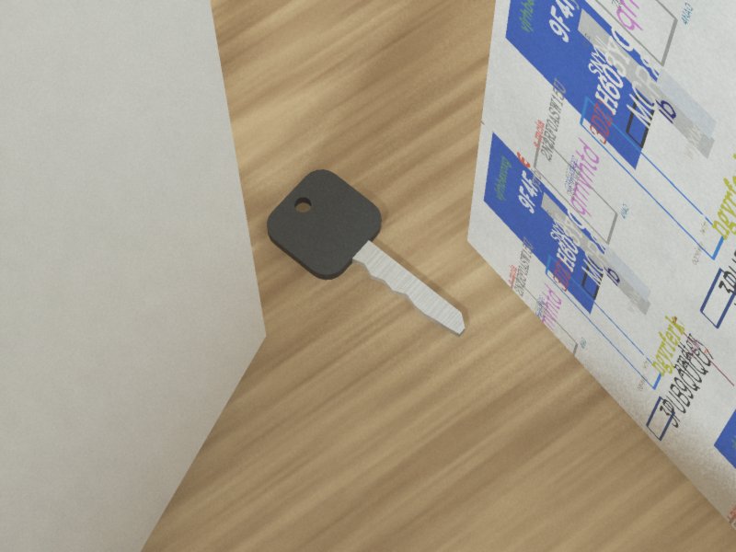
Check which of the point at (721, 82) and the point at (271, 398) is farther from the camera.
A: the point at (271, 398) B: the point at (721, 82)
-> A
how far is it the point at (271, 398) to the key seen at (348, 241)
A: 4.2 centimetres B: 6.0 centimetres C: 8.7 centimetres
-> A
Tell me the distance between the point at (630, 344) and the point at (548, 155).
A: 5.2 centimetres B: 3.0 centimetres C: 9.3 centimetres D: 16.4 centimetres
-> A
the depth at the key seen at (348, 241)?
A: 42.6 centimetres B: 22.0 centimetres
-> A
